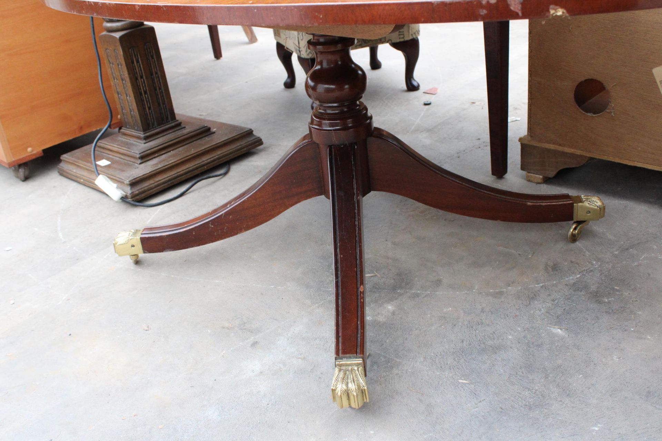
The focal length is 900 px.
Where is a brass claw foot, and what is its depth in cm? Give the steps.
Location: (349, 383)
Endpoints: (349, 357), (349, 407)
Size in the image = 407 - 357 = 50 px
Real size ≈ 7.3 cm
Depth = focal length * real size / size in the image = 900 * 7.3 / 50 = 131.4 cm
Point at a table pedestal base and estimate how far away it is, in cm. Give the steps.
Location: (347, 184)
Endpoints: (118, 236), (595, 197)
Size in the image = sqrt((595 - 118)^2 + (236 - 197)^2) = 479 px
Real size ≈ 83.8 cm
Depth = focal length * real size / size in the image = 900 * 83.8 / 479 = 157.5 cm
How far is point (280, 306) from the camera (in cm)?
159.8
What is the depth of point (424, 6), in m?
1.011
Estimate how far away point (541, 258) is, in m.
1.640
